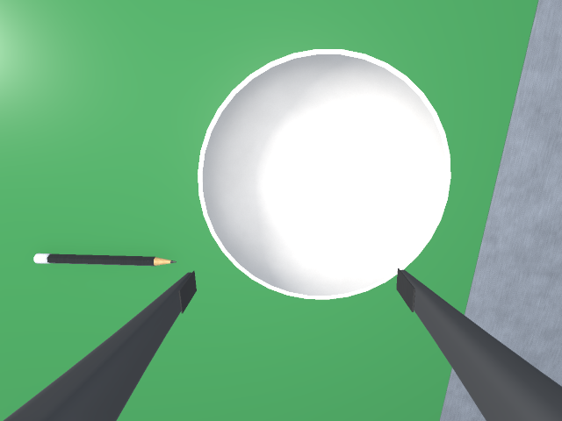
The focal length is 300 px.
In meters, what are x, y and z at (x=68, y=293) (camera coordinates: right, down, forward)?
(-0.206, 0.081, 0.293)

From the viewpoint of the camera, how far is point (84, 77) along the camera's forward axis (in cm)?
24.7

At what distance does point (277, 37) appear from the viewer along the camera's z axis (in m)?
0.24

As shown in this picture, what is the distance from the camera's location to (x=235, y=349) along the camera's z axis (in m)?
0.30

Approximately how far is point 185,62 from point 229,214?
0.13m

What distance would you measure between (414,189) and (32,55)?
1.055 ft

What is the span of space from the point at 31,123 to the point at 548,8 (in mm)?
1115

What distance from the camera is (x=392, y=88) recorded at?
0.656 ft

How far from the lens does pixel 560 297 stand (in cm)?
94.5

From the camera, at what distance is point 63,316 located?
0.980ft

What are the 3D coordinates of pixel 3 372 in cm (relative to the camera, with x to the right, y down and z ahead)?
(-29.1, 17.0, 31.6)

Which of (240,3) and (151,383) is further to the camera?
(151,383)

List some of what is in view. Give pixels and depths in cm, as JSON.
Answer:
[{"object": "bowl", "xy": [324, 174], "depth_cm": 25.6}, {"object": "pencil", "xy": [100, 260], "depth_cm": 27.4}]

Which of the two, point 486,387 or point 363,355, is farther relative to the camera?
point 363,355

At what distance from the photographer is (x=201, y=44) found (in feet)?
0.78

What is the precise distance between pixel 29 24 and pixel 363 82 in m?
0.27

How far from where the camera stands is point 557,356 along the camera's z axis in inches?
39.12

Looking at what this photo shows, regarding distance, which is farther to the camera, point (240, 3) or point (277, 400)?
point (277, 400)
